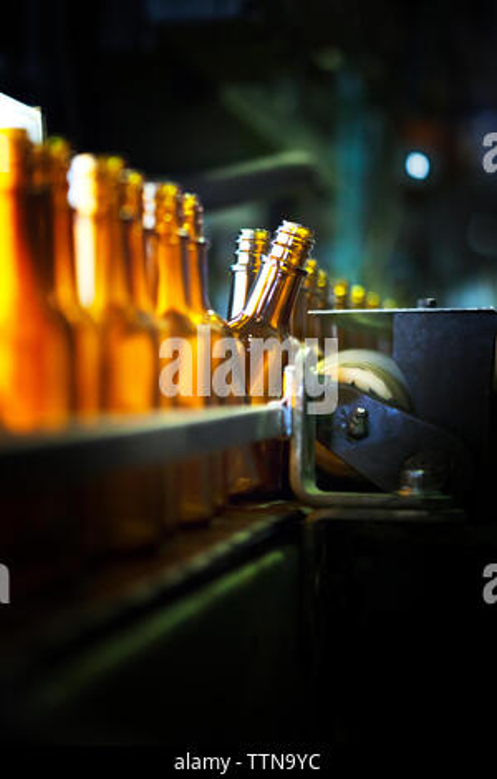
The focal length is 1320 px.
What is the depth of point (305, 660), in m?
0.87
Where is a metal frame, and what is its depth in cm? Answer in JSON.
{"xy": [310, 469], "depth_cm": 91.4}
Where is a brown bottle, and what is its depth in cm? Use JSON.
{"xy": [120, 347], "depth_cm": 72.1}
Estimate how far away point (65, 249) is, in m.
0.72
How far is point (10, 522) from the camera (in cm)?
66.5
